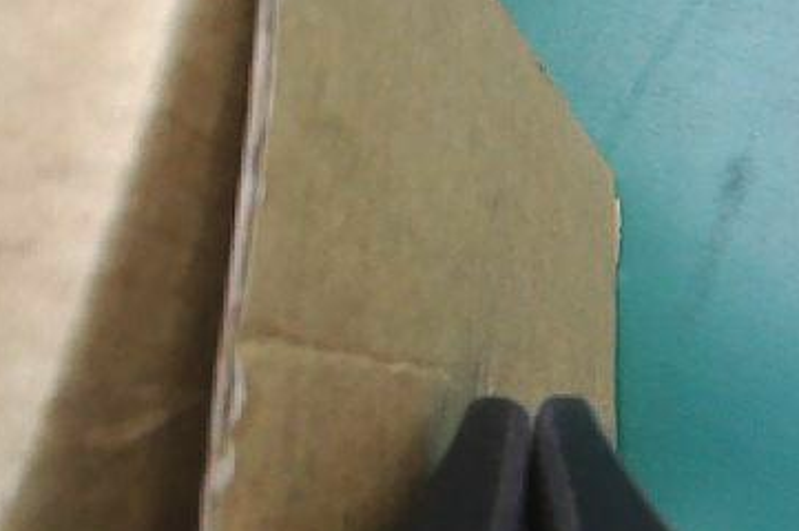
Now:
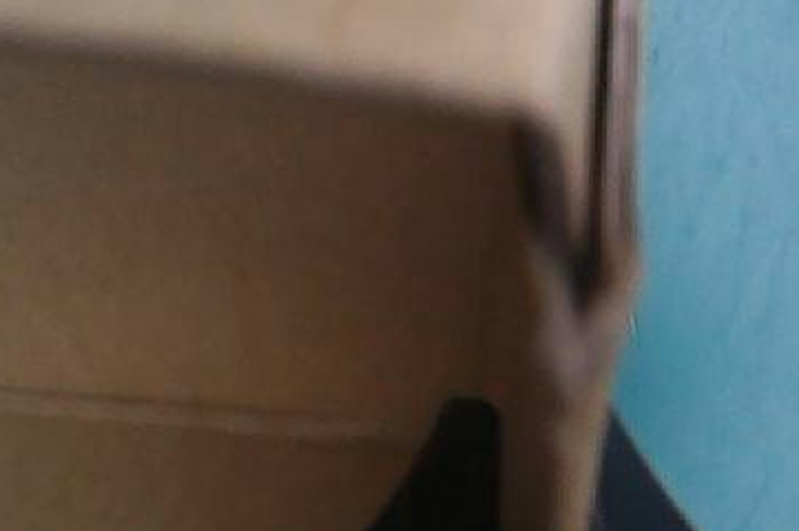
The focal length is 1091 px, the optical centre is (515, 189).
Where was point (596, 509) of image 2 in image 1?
on the gripper
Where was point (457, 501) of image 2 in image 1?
on the gripper
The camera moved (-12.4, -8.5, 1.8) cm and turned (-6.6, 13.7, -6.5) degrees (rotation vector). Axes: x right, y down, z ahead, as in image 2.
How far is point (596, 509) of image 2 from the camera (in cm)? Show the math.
Match in image 1: it moves with the camera, so can't triangulate
Estimated depth: about 9.3 cm
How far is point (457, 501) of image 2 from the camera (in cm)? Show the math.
Match in image 1: it moves with the camera, so can't triangulate
Estimated depth: about 9.3 cm
